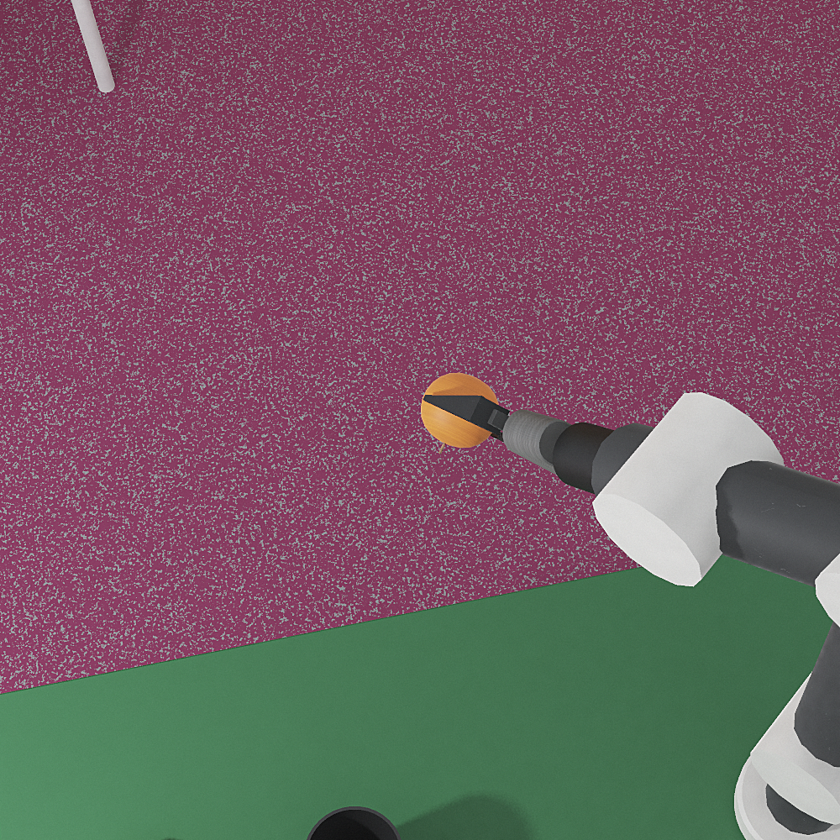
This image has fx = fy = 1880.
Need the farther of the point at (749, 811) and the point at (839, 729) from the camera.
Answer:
the point at (749, 811)
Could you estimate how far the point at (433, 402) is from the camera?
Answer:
1.56m
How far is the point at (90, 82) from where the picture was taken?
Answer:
3.19m
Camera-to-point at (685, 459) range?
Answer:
1.29m
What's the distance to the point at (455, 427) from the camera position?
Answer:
1.58m
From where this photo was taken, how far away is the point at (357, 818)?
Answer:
1.71m
